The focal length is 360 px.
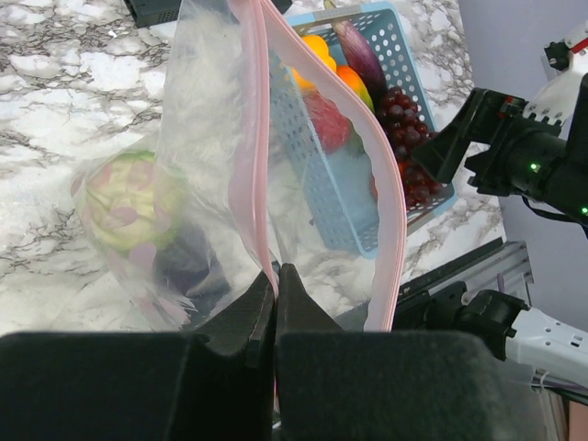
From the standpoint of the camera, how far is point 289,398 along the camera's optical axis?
3.0 centimetres

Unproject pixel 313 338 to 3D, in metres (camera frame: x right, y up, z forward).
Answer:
(0.002, -0.011, 0.034)

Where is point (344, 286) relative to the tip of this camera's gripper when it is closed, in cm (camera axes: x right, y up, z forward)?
(7.5, -7.0, 37.6)

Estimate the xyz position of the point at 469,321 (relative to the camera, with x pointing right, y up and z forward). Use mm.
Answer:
(245, -137, 509)

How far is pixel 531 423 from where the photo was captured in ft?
2.457

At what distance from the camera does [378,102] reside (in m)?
0.512

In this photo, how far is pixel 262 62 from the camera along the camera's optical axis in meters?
0.131

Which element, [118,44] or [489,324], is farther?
[489,324]

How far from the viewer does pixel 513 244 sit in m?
0.752

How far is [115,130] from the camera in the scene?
0.383 m

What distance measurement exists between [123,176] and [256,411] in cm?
34.1

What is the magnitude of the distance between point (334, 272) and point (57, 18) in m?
0.436

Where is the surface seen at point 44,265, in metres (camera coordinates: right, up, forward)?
(-0.245, -0.040, 0.345)

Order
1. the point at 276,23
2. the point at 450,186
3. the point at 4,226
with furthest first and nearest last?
the point at 450,186 → the point at 4,226 → the point at 276,23

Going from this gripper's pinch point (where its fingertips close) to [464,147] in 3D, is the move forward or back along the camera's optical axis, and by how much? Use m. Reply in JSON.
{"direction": "forward", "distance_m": 0.223}

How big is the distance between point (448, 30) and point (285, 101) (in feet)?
1.496

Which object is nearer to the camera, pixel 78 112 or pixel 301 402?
pixel 301 402

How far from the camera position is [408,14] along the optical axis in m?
0.626

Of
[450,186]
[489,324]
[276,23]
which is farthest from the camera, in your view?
[450,186]

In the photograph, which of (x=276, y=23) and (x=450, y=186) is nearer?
(x=276, y=23)

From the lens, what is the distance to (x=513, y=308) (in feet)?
1.604

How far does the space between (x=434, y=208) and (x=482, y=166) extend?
0.478 feet

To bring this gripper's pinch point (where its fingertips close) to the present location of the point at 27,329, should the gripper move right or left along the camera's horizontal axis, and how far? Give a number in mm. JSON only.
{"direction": "left", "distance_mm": 248}

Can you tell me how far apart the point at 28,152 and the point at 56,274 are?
0.121 m

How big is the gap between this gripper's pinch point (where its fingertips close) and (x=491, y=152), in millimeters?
308

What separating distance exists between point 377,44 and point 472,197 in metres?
0.348

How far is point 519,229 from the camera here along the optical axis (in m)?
0.751
